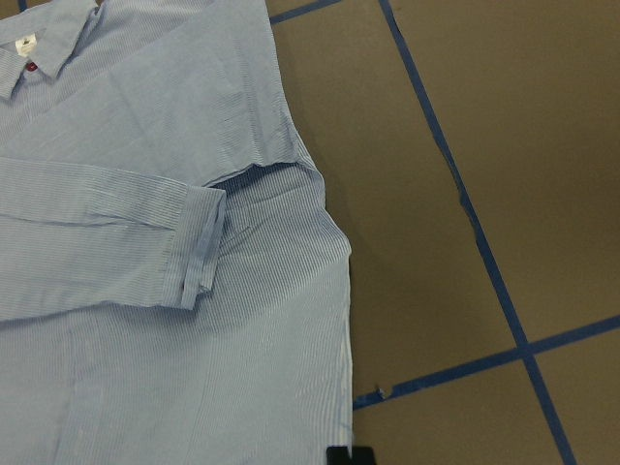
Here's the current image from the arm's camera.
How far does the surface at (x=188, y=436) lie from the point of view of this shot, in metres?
0.373
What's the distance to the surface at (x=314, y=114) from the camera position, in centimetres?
45.8
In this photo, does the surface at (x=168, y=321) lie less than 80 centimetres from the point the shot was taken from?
yep
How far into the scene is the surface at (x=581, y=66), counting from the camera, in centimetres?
43.8
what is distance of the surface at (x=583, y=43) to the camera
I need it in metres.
0.443
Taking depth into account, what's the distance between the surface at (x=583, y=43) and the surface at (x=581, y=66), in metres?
0.026
